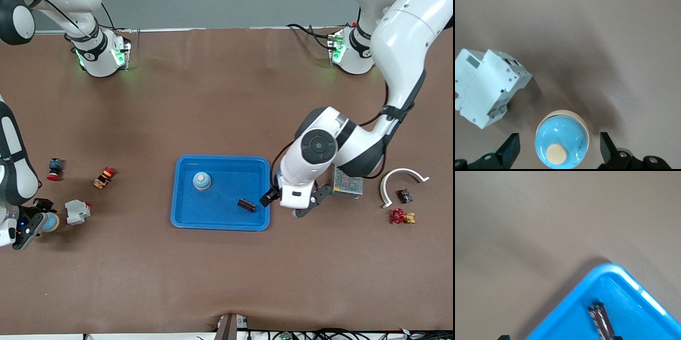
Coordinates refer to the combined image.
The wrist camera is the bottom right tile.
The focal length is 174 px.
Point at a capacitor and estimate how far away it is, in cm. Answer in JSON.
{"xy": [600, 321], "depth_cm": 28.3}
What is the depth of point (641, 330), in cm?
31.9
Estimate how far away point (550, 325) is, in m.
0.27
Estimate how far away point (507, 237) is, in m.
0.27
